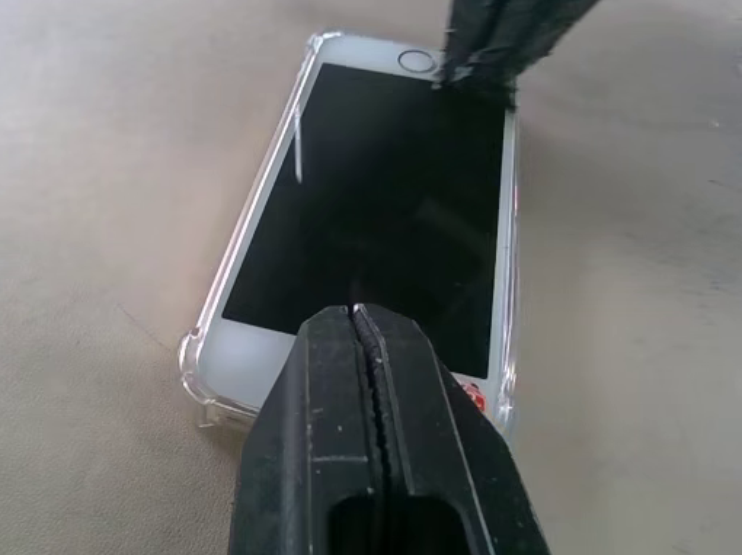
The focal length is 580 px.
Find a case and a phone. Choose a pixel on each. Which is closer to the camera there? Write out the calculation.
Case: pixel (220, 410), depth ≈ 10.1 cm
Phone: pixel (376, 223), depth ≈ 12.9 cm
Comparison: 10.1 < 12.9
Answer: case
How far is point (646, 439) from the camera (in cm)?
10.5
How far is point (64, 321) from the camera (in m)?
0.111
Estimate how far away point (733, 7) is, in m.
0.207
